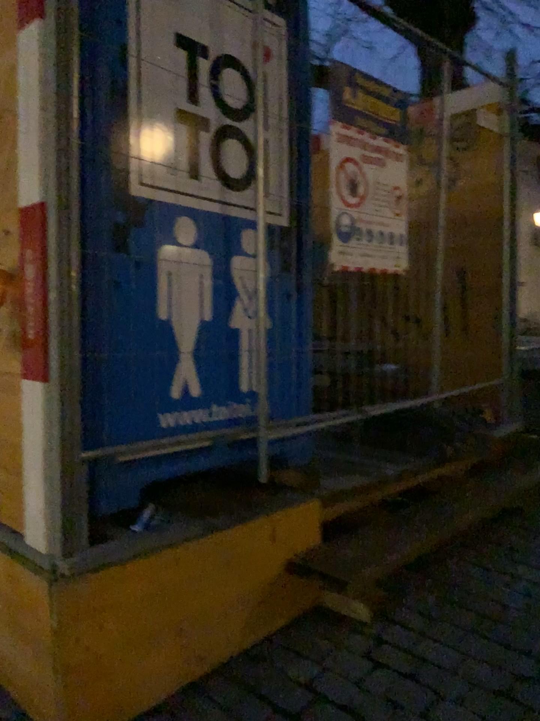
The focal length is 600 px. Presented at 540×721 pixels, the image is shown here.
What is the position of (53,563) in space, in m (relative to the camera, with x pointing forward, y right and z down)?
(1.69, -0.61, 0.59)

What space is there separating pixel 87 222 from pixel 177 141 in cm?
48

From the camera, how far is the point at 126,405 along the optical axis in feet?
6.36

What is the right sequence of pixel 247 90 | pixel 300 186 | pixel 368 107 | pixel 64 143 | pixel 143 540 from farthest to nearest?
pixel 368 107, pixel 300 186, pixel 247 90, pixel 143 540, pixel 64 143

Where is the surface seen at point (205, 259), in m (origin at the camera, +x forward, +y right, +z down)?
(2.16, -0.23, -0.34)

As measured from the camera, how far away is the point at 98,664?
1719mm

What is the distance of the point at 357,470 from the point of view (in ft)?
9.57

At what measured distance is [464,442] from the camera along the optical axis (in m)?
3.18

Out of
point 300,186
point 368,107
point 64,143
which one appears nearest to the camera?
point 64,143

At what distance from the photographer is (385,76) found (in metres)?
2.81

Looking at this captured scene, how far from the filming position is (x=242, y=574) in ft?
6.98

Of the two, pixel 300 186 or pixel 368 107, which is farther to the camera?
pixel 368 107

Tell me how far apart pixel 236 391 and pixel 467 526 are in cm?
146

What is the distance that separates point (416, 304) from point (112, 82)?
2.87 meters

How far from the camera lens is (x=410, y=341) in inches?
168

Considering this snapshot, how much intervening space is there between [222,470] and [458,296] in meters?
2.15

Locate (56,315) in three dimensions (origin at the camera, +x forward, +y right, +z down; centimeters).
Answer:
(169, -60, -10)

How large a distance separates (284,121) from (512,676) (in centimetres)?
218

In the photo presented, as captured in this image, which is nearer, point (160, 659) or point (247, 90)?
point (160, 659)

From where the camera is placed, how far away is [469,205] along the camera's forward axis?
3.86 meters

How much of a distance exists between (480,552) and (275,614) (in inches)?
43.9

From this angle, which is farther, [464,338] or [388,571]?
[464,338]

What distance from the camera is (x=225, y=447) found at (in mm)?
2328
